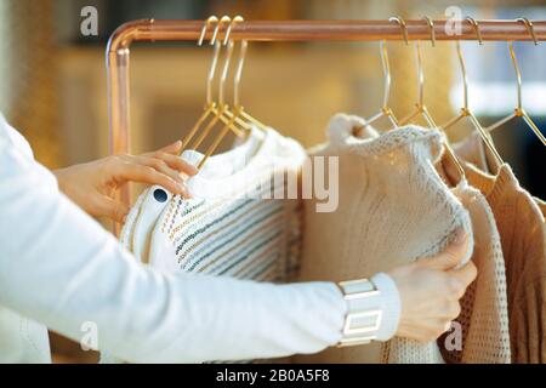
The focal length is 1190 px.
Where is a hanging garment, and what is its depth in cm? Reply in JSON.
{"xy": [381, 220], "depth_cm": 137.9}
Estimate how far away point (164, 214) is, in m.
1.248
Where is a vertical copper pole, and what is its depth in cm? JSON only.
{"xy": [119, 112], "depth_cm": 147.8}
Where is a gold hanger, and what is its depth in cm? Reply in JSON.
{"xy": [421, 100], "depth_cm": 140.2}
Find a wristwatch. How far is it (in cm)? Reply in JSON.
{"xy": [360, 312], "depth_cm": 115.5}
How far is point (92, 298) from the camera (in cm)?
108.7
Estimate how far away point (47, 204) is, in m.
1.085
